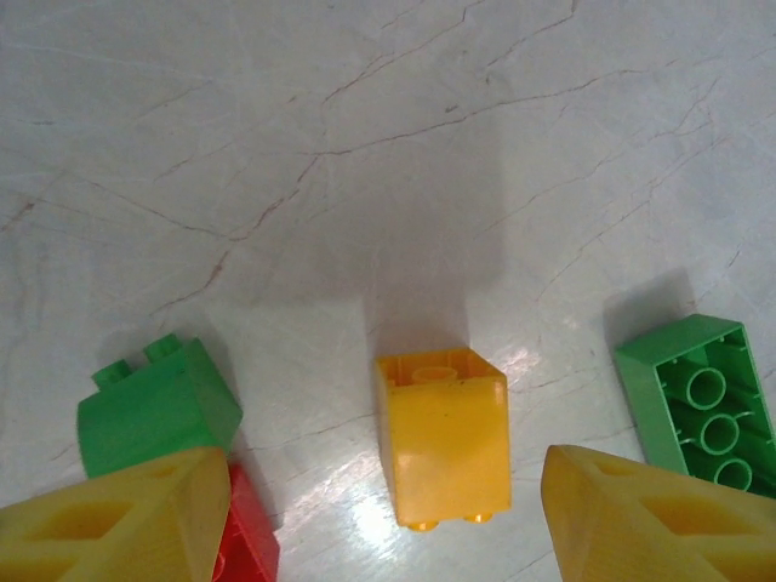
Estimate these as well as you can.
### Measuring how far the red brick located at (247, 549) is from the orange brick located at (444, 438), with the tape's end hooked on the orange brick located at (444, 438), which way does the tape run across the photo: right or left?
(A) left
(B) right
A

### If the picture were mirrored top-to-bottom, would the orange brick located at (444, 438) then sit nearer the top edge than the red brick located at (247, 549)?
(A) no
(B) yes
A

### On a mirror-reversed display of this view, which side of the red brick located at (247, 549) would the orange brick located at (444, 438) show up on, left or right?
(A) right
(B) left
B

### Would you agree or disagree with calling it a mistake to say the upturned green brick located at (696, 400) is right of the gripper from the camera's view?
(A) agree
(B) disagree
B

